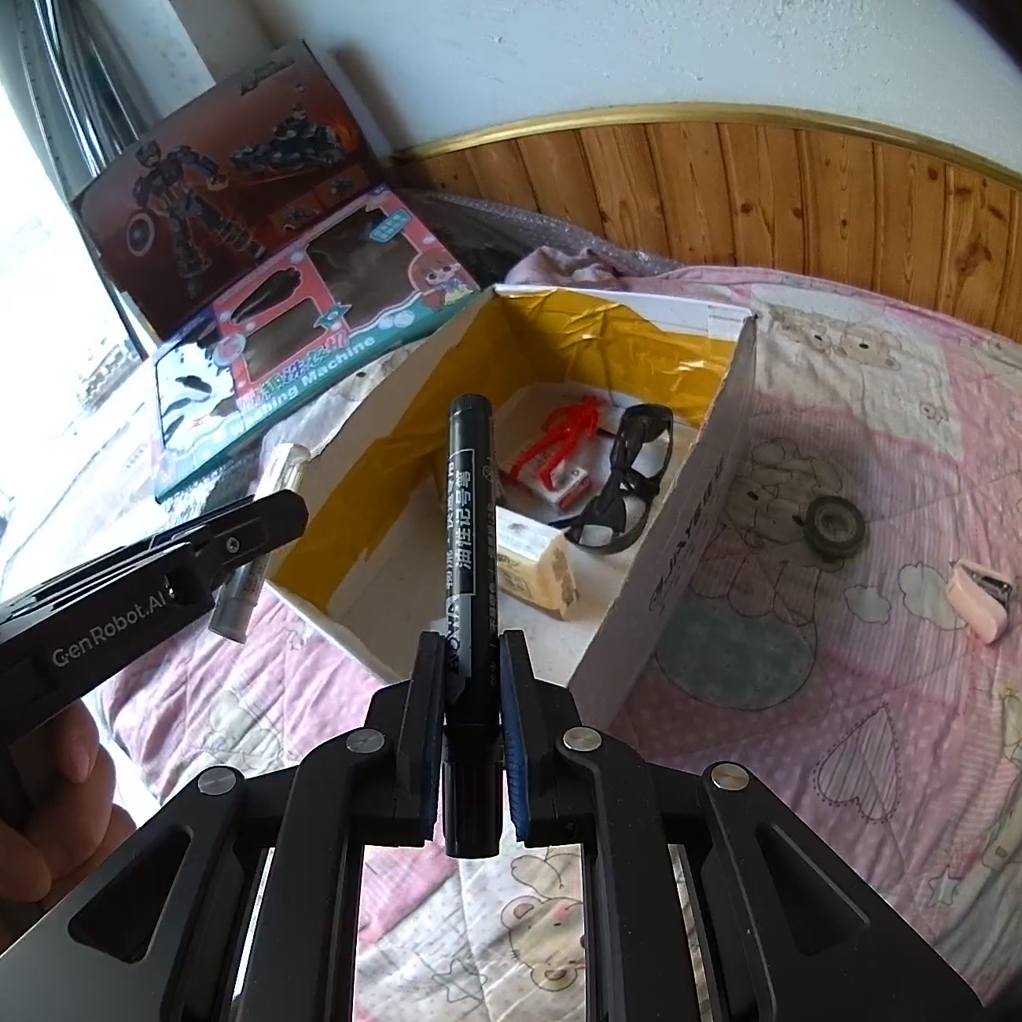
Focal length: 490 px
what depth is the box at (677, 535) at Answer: roughly 21.6 cm
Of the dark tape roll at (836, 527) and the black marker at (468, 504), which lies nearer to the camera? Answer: the black marker
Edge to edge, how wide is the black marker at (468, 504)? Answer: roughly 1.3 cm
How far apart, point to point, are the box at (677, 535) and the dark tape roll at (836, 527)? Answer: roughly 16.5 cm
